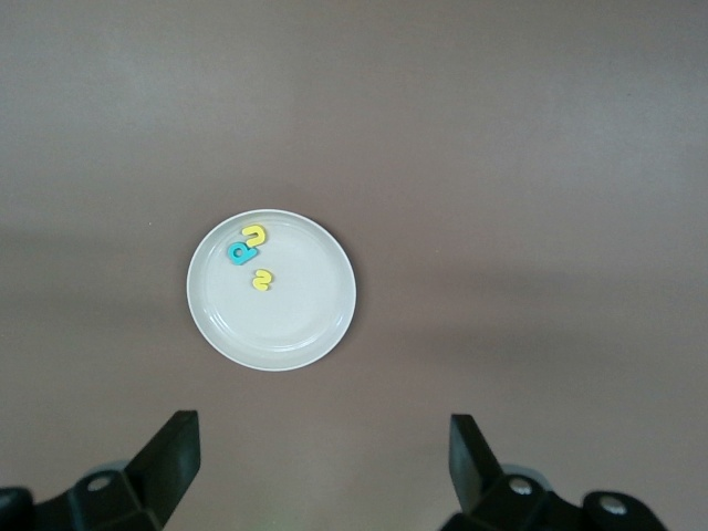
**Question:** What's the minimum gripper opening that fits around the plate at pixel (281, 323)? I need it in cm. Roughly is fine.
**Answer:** about 20 centimeters

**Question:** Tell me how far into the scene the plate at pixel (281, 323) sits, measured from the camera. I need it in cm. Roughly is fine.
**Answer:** about 53 centimeters

